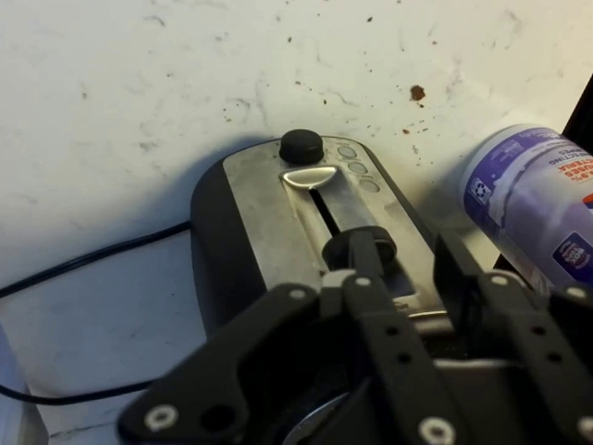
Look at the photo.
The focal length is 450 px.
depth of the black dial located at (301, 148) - 28.5 centimeters.
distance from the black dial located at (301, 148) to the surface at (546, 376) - 22.3 centimeters.
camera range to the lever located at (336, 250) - 22.7 centimeters.
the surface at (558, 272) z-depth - 31.1 centimeters.
